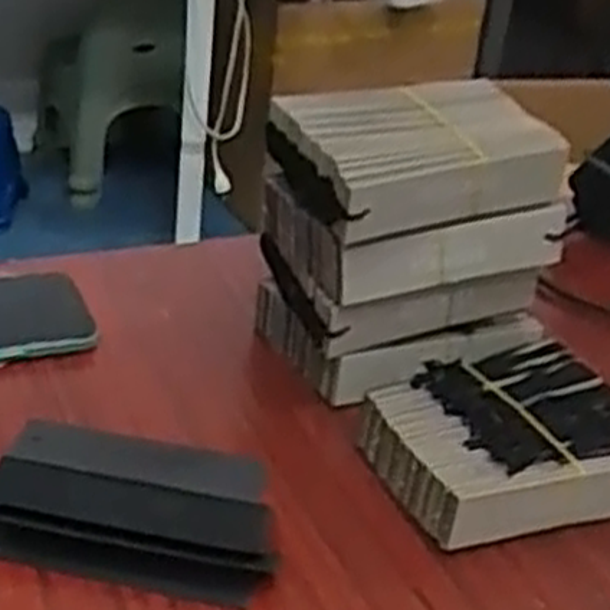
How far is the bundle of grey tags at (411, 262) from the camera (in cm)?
62.4
